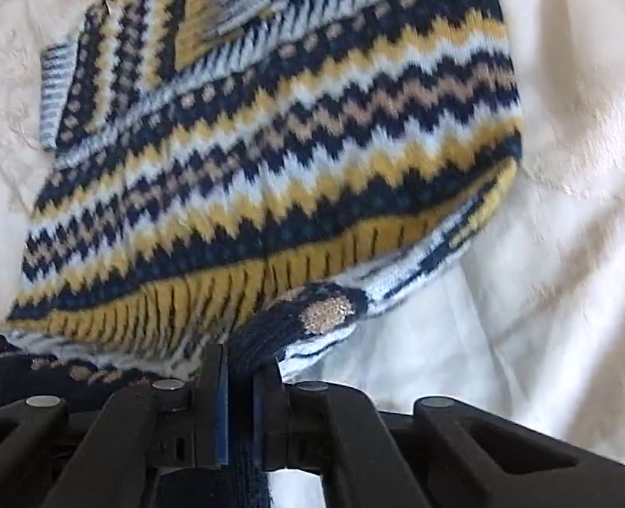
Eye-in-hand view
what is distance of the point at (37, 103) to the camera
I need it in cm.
Around 54.1 centimeters.
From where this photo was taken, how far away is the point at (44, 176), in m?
Around 0.478 meters.
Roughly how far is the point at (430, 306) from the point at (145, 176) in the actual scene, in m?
Around 0.229 meters.
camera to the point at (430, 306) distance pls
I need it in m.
Around 0.233 meters.
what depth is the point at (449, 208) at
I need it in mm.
Around 237 millimeters.
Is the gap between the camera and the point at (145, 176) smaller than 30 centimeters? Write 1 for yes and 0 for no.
0
